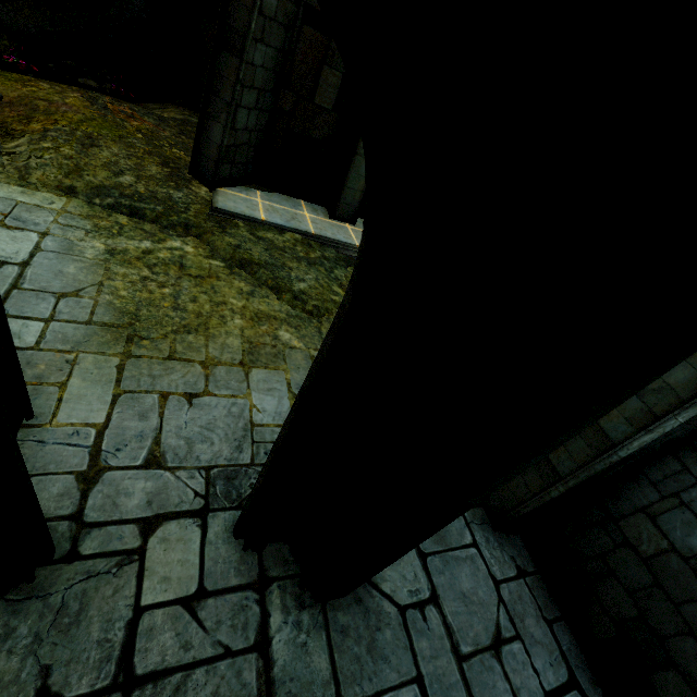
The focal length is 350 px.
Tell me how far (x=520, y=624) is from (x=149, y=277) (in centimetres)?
630

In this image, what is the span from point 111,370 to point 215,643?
2.83 metres

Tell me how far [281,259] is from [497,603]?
6077mm

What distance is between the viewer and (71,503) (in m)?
2.88

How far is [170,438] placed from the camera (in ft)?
11.7

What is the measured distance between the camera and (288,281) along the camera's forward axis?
6293 millimetres

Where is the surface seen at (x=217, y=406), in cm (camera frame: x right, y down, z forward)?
(-152, 68, 404)

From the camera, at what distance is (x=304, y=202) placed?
8828 mm

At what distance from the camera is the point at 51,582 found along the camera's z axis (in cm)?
251

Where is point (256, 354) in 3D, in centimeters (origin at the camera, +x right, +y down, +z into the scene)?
(-129, 8, 487)

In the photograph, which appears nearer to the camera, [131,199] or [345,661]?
[345,661]

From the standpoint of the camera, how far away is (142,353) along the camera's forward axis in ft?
13.6

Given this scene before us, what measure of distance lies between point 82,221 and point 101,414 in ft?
12.0

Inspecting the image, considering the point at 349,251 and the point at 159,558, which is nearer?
the point at 159,558

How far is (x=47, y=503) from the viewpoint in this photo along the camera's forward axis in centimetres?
281

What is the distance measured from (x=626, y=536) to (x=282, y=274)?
5866 mm

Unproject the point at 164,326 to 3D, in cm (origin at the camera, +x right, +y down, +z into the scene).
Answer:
(-242, -29, 459)

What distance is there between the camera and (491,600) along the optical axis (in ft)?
12.1

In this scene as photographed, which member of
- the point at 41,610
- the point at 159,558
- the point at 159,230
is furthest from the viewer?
the point at 159,230

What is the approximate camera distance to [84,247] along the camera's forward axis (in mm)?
5043

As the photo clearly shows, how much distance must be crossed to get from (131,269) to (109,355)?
5.68 feet

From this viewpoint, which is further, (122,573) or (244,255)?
(244,255)

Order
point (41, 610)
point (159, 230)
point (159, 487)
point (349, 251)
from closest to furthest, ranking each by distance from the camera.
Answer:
point (41, 610) → point (159, 487) → point (159, 230) → point (349, 251)
